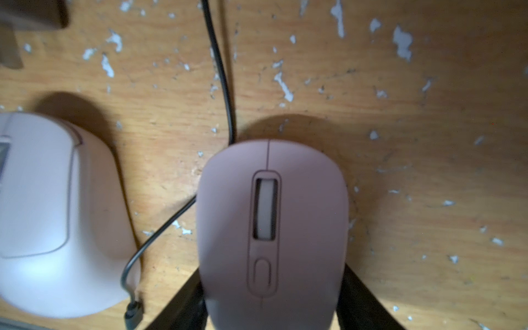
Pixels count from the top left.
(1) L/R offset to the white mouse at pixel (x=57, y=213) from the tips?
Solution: Around 0.090 meters left.
